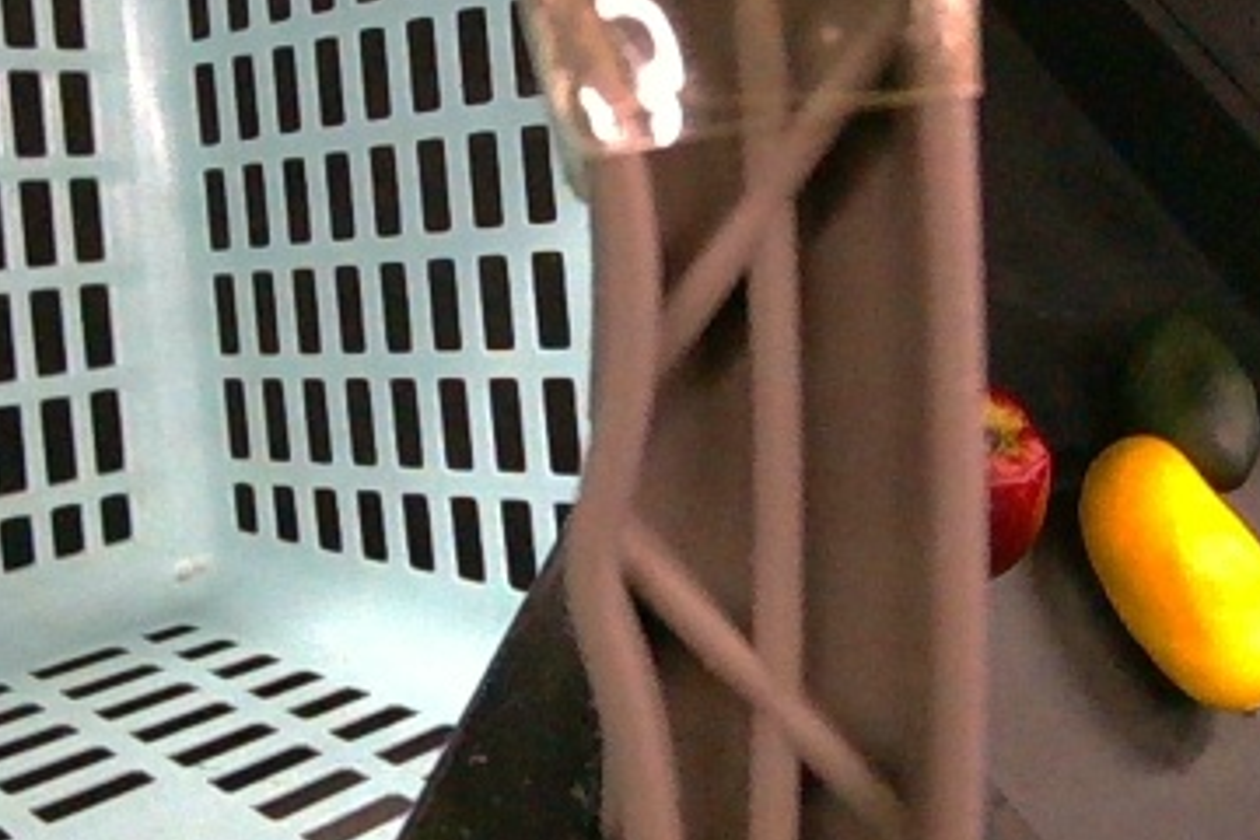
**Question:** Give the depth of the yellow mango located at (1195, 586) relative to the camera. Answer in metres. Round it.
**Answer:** ~0.59 m

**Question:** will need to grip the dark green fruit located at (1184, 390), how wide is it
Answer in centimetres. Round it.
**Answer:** ~7 cm

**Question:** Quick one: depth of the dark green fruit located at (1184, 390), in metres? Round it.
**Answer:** ~0.67 m

